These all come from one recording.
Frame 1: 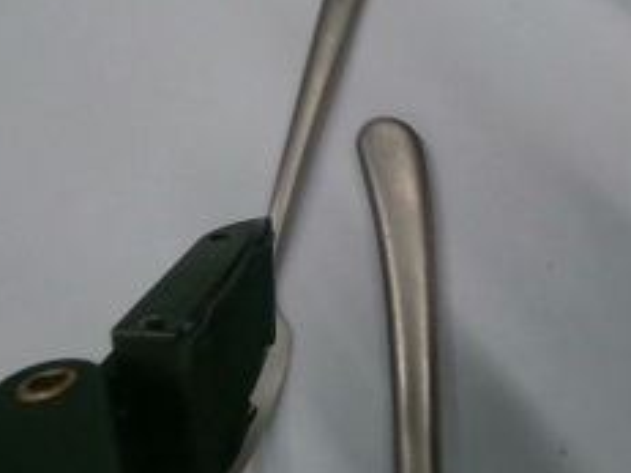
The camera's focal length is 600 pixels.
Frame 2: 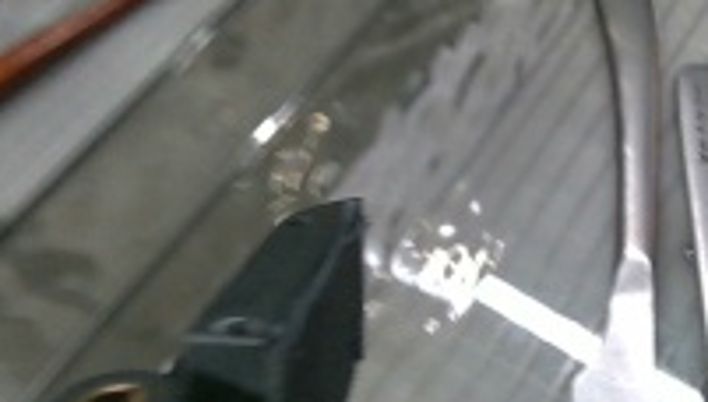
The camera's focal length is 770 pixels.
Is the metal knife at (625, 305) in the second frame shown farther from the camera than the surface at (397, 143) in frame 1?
Yes.
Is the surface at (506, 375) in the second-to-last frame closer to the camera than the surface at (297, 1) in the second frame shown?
Yes.
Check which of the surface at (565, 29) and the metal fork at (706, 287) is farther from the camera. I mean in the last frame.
The surface at (565, 29).
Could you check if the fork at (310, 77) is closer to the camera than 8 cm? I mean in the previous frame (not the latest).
No.
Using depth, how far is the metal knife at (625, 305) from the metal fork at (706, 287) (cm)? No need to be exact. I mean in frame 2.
Roughly 2 cm.
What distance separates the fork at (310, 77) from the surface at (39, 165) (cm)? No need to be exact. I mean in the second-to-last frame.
Roughly 8 cm.
